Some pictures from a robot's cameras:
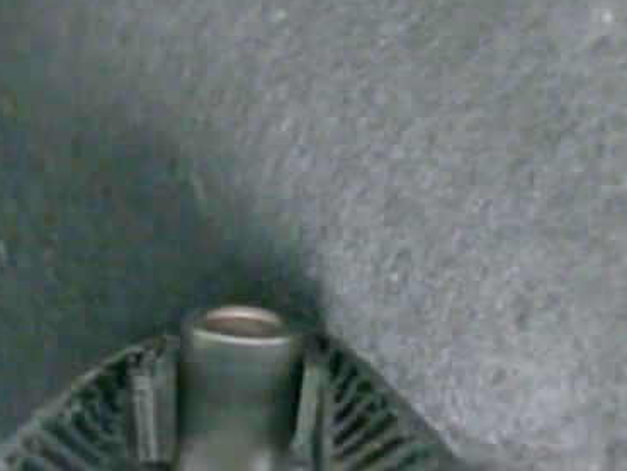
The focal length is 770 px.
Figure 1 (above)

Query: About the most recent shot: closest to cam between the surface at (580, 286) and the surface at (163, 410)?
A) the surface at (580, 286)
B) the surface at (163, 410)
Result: B
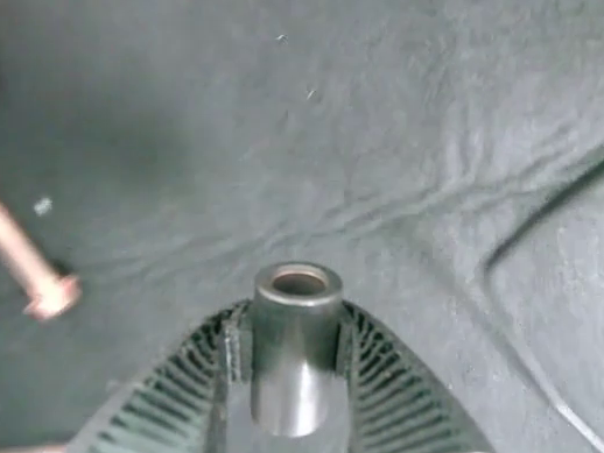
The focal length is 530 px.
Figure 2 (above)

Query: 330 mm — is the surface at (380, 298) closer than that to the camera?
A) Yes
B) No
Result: A
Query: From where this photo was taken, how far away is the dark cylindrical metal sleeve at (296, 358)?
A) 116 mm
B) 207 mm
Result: A
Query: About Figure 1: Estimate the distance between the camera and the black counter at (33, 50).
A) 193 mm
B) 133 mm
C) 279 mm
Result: B
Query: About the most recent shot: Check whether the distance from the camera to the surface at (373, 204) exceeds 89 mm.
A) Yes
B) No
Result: A
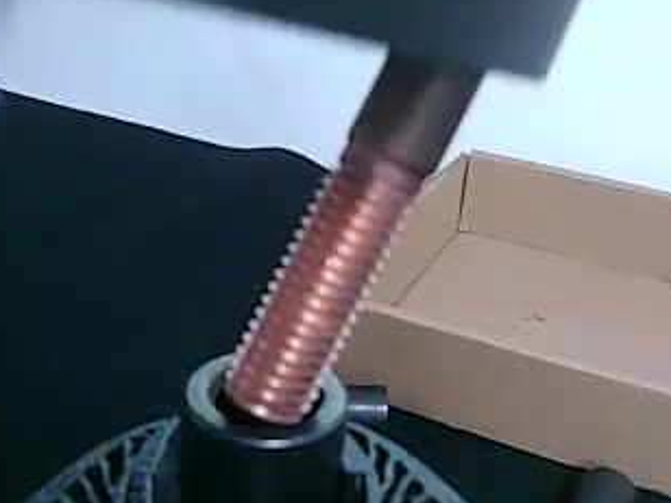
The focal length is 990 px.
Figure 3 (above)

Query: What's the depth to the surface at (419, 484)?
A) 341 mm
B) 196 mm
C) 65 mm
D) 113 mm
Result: D
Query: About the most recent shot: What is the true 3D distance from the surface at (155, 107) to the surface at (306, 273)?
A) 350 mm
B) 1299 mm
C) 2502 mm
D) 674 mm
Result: A
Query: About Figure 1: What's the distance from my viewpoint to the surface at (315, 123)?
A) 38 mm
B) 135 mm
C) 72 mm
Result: B
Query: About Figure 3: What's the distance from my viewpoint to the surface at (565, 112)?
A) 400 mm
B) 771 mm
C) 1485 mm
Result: A
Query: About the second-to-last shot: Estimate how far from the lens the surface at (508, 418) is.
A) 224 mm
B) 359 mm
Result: A
